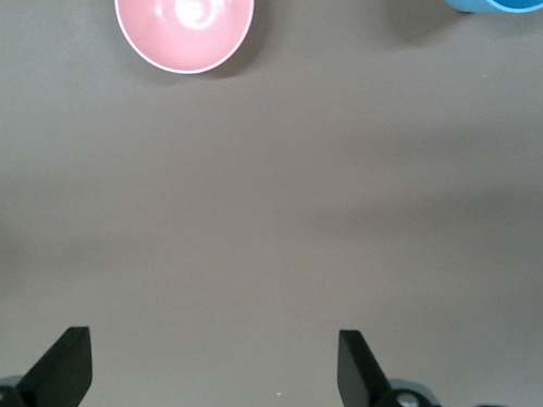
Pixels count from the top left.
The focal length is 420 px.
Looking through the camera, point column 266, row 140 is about 483 millimetres away.
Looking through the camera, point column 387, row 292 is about 537 millimetres away.
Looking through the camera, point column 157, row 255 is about 530 millimetres away.
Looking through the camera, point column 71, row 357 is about 132 millimetres away.
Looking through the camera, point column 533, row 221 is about 503 millimetres away.
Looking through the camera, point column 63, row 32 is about 451 millimetres away.
